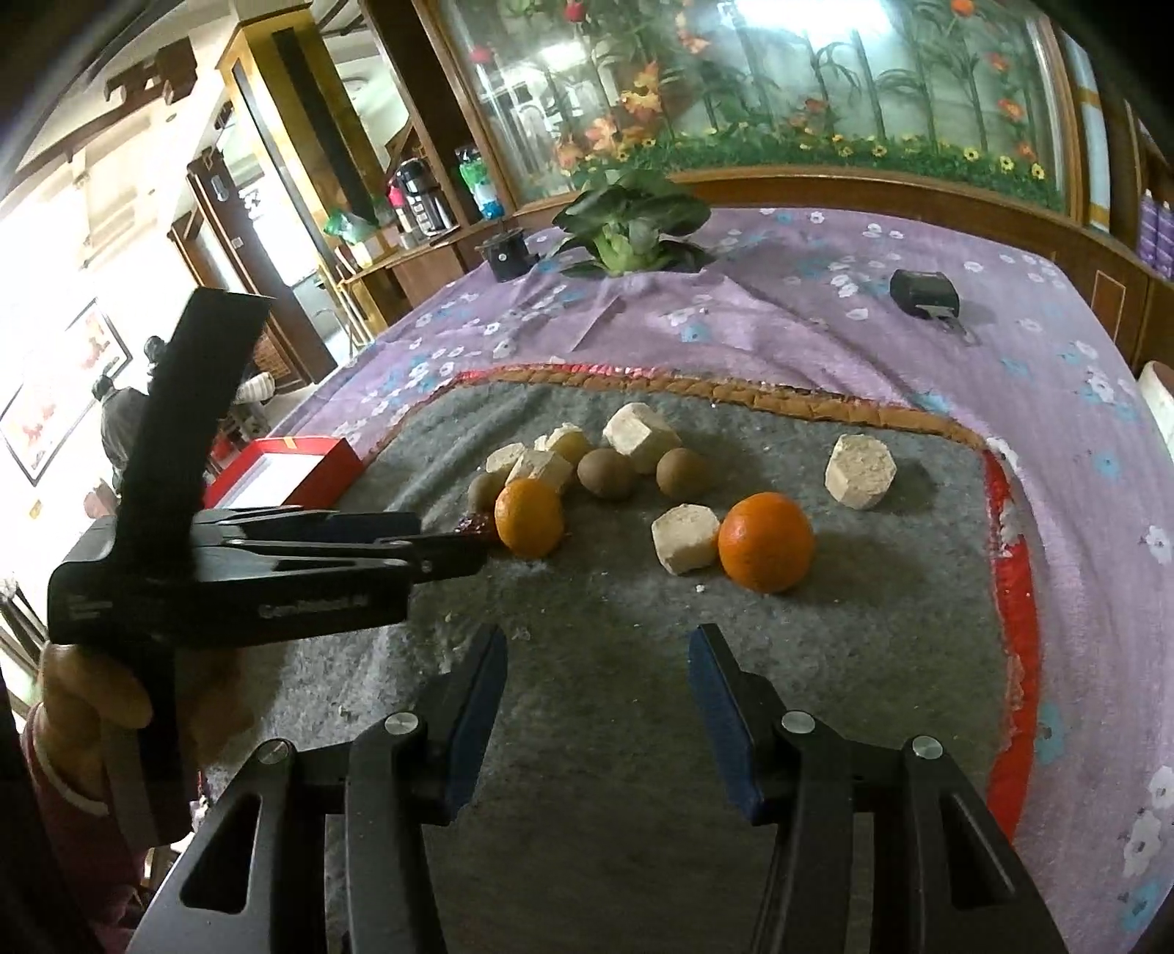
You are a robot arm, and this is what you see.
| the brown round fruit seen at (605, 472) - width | 2.6cm. |
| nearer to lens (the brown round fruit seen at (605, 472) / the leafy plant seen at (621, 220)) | The brown round fruit. |
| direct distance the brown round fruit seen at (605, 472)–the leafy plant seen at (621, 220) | 30.2cm. |
